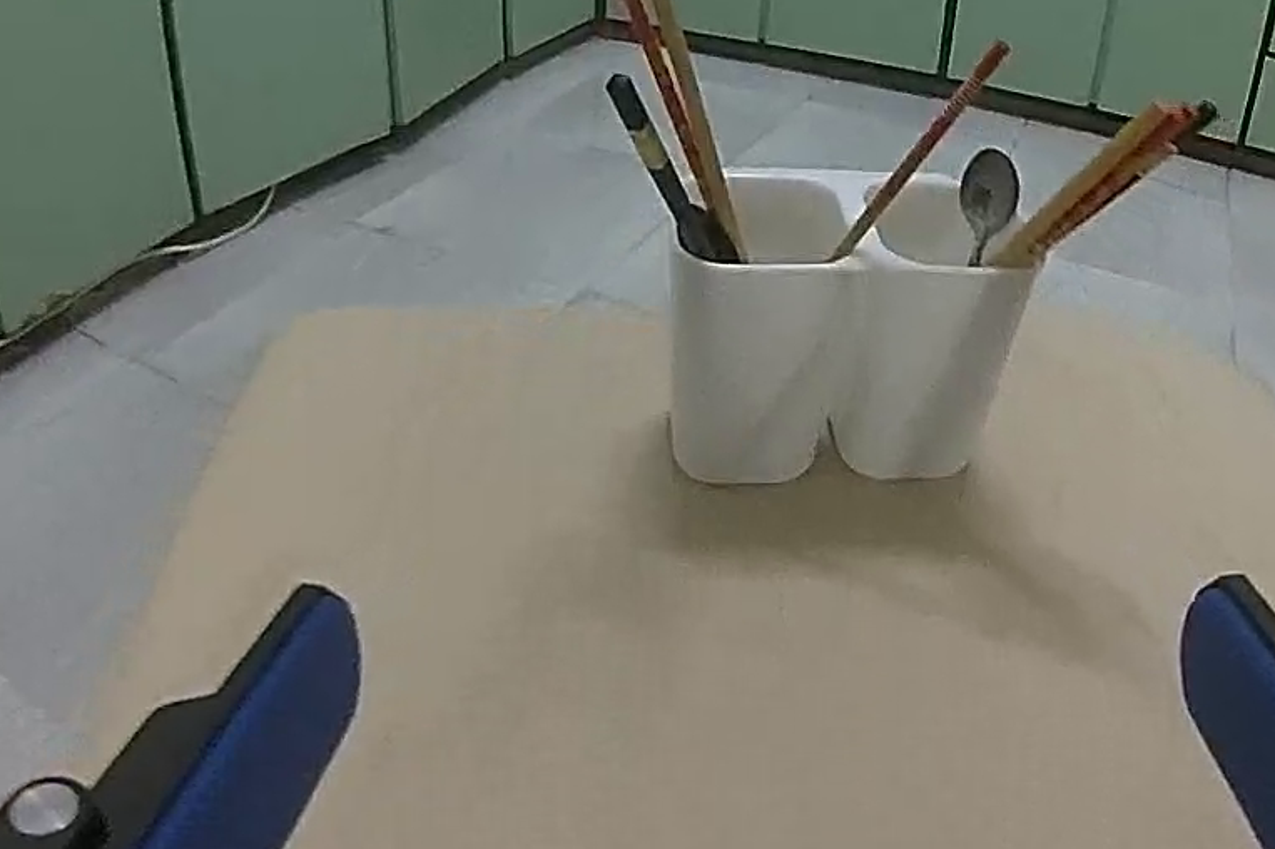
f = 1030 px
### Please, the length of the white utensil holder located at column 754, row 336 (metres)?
0.136m

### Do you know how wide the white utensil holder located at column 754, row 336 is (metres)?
0.072m

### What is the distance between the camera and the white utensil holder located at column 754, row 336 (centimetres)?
40.2cm

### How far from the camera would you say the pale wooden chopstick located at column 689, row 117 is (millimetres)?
365mm

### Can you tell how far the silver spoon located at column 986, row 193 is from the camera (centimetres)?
45.1cm

